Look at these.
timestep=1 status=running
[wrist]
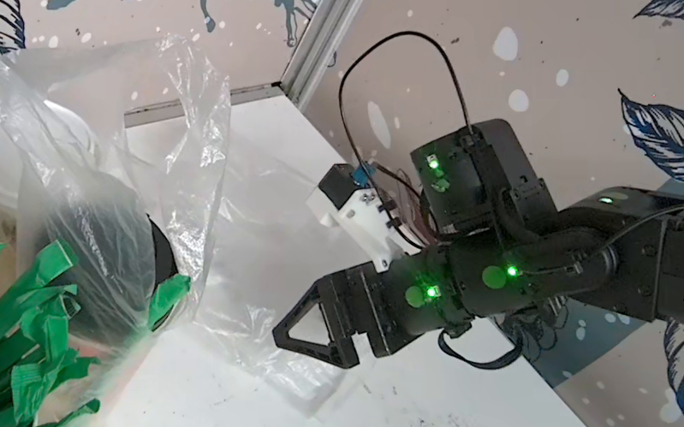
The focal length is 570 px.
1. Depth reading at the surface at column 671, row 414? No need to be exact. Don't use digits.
Seventy-two centimetres.
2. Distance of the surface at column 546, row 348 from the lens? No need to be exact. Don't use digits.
Seventy-nine centimetres.
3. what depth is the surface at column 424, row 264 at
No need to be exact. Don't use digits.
Forty-eight centimetres.
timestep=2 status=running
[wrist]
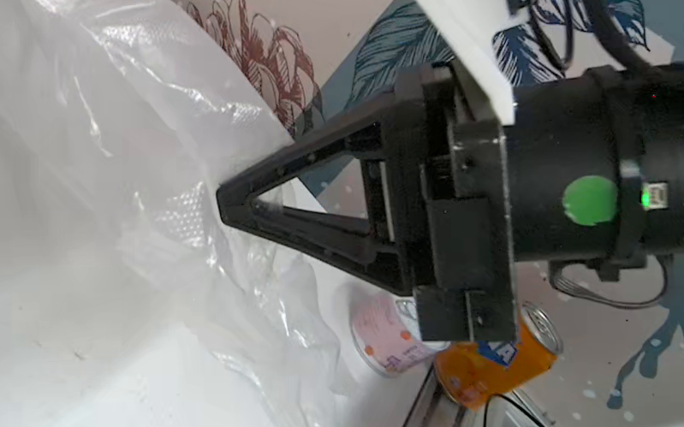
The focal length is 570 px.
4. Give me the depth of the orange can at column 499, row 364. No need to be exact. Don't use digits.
Sixty-three centimetres.
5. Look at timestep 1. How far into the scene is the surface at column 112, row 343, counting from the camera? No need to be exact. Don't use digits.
Twenty-nine centimetres.
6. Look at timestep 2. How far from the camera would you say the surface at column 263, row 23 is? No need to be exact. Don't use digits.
Seventy-three centimetres.
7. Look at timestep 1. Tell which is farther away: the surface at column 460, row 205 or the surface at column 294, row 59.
The surface at column 294, row 59.
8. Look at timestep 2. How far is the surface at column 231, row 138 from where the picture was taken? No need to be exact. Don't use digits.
Twenty-three centimetres.
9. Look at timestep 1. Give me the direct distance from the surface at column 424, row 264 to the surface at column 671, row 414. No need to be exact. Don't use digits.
Thirty-nine centimetres.
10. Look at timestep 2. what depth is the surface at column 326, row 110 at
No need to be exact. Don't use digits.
Seventy-four centimetres.
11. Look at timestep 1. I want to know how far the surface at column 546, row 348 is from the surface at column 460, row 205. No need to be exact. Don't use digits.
Forty-one centimetres.
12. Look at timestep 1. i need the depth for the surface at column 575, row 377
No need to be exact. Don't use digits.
Seventy-eight centimetres.
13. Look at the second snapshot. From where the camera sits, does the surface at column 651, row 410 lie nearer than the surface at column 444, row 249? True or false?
False.
